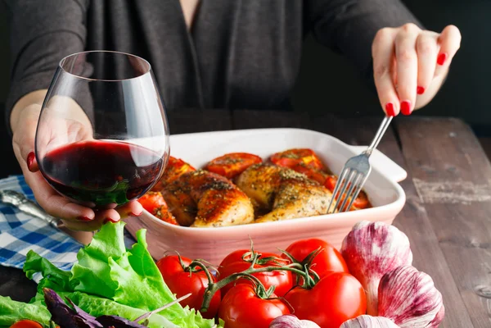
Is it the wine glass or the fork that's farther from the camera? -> the fork
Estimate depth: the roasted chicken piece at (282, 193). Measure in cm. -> approximately 93.9 cm
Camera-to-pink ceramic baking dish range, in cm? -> approximately 83.7 cm
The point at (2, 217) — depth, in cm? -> approximately 92.3 cm
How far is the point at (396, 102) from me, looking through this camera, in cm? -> approximately 97.8 cm
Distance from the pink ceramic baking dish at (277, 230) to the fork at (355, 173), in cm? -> approximately 15.4 cm
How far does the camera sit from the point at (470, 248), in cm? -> approximately 93.9 cm
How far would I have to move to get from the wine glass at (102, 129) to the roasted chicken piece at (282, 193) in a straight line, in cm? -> approximately 26.6 cm
